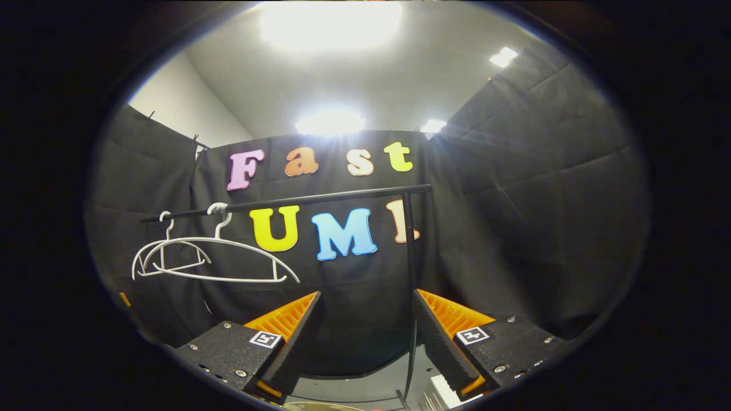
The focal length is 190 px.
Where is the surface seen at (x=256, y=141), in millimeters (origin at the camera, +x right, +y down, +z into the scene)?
(-832, -591, 1123)

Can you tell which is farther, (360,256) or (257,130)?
(257,130)

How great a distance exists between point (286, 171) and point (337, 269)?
0.782m

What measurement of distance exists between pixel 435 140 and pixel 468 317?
4.526 feet

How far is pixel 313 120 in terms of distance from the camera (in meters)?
2.899

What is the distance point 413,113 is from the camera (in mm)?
2891

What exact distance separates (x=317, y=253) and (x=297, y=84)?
2509mm

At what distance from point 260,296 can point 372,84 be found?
2998mm

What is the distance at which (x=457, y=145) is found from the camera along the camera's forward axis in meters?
0.948

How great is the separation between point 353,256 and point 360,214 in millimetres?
284

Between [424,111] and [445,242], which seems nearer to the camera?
[445,242]

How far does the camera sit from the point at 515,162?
0.522 m

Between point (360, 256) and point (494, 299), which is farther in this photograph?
point (360, 256)

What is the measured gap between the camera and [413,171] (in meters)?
1.271

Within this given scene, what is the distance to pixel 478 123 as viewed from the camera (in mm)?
704

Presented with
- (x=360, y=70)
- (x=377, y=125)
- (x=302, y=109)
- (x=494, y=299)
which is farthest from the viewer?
(x=377, y=125)

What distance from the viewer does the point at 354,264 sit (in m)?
0.994

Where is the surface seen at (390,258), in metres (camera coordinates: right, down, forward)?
(0.145, 0.324, 1.036)

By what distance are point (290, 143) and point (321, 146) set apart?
0.778 feet

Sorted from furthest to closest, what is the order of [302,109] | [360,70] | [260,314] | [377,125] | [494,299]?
[377,125] → [302,109] → [360,70] → [260,314] → [494,299]

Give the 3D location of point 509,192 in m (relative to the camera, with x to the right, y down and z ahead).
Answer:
(0.583, -0.079, 0.578)

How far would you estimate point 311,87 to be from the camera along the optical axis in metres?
1.987

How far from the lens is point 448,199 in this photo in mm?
1080
